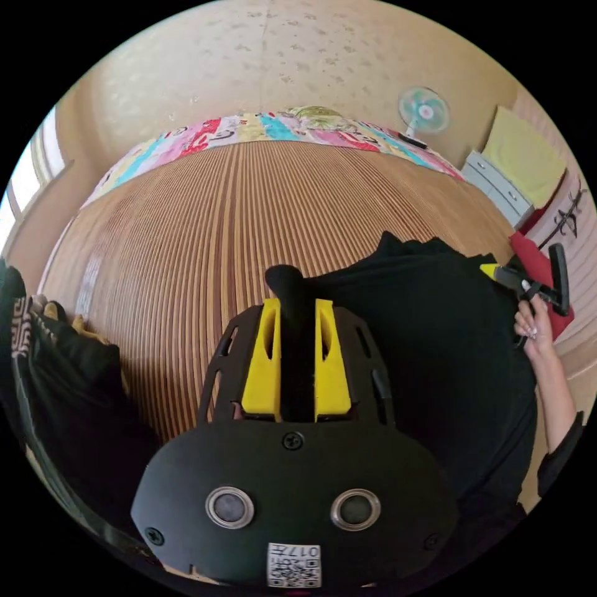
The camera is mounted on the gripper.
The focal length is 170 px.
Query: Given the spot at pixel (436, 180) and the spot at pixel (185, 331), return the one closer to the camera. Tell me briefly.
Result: Closer: the spot at pixel (185, 331)
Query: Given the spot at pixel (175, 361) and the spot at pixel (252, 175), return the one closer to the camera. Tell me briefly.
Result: Closer: the spot at pixel (175, 361)
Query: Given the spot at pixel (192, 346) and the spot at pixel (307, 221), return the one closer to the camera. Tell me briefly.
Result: Closer: the spot at pixel (192, 346)
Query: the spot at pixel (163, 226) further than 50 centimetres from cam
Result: Nope
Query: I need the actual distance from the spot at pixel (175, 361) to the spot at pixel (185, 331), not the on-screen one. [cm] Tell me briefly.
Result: Around 4.4 centimetres, point to point.
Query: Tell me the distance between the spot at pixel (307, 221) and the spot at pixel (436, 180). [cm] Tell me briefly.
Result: 90.4 centimetres or so.
